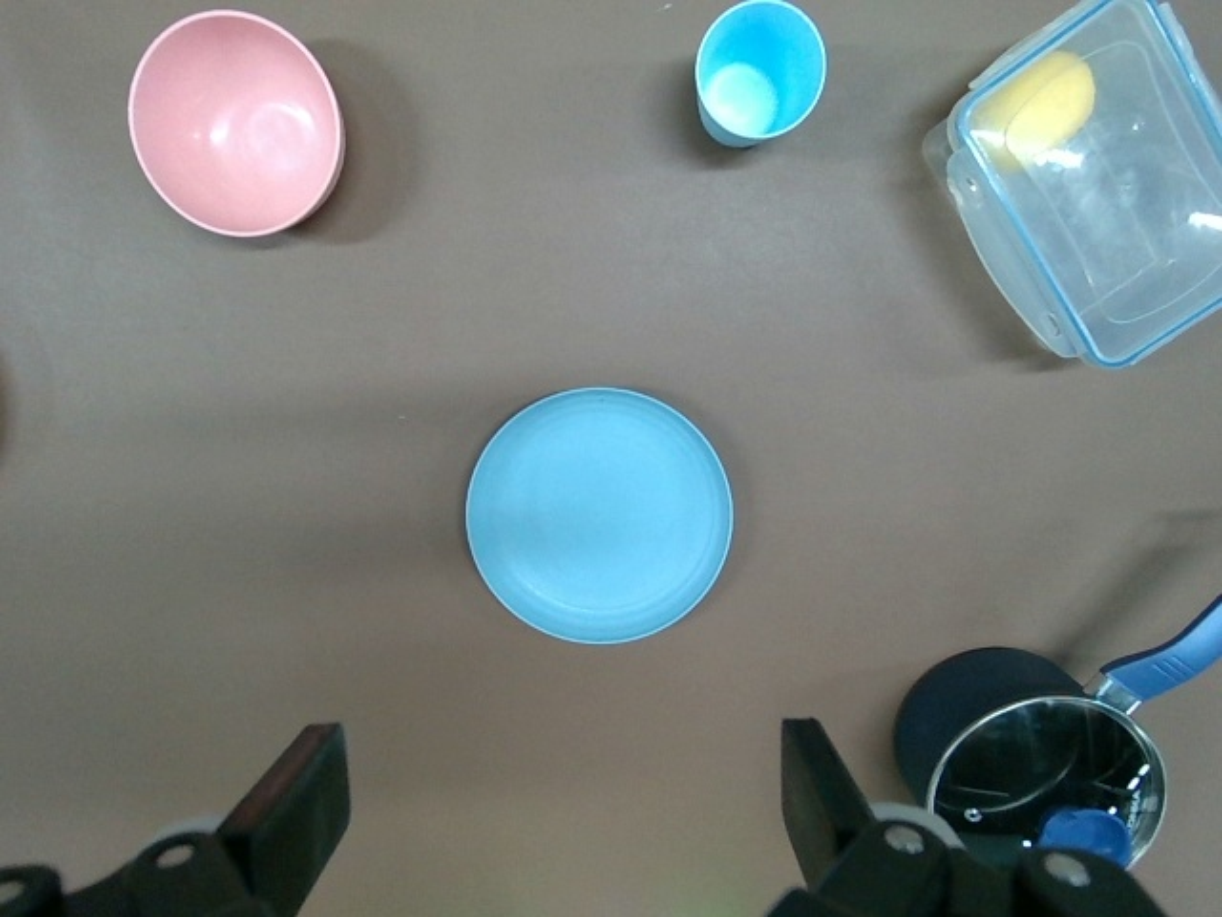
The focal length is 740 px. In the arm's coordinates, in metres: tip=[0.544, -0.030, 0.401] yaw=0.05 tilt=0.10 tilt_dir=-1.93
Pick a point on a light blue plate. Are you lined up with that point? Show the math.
Light blue plate: at (600, 507)
Spot straight below the gripper: (616, 432)
Offset right in the image ≈ -0.013 m
Offset up in the image ≈ -0.058 m
Image right, in the arm's axes = (cos(yaw), sin(yaw)) = (cos(0.05), sin(0.05)) = (0.999, 0.050)
Image up, in the arm's axes = (-sin(yaw), cos(yaw)) = (-0.050, 0.999)
Move = offset right * image right + offset up * image up = -0.013 * (0.999, 0.050) + (-0.058) * (-0.050, 0.999) = (-0.010, -0.059) m
New position = tip + move = (0.544, -0.030) + (-0.010, -0.059) = (0.534, -0.089) m
Length of the move = sqrt((-0.010)^2 + (-0.059)^2) = 0.060 m
Lined up (within 0.02 m)? 0.060 >= 0.02, so no
